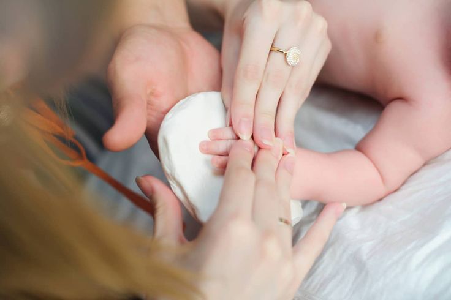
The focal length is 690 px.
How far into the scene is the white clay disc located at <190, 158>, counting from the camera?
17 in.
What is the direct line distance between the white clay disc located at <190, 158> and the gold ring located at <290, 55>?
4 in.
